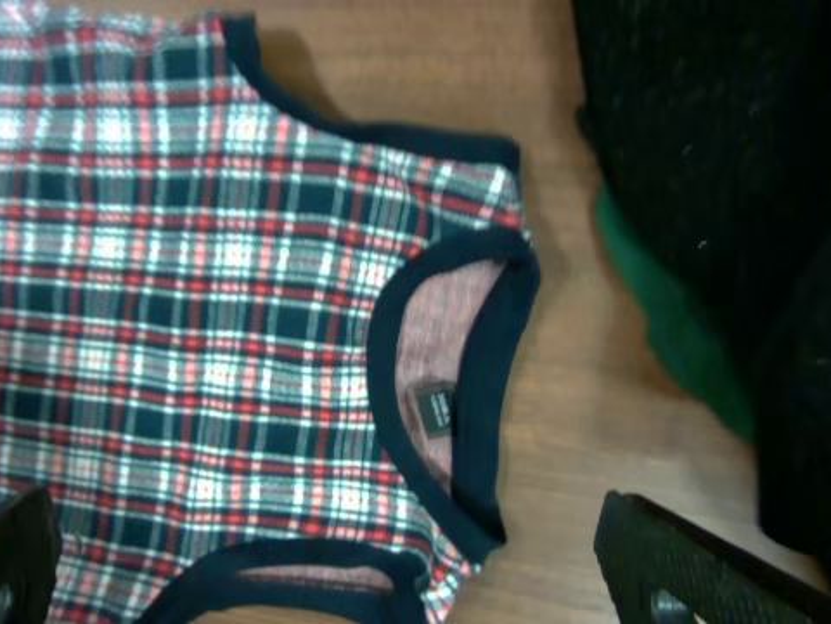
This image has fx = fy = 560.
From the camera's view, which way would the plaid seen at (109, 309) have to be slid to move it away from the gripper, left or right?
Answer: Left.
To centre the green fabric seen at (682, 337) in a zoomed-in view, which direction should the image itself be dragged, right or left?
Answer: Left.
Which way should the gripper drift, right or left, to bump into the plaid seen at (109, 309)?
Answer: Left.
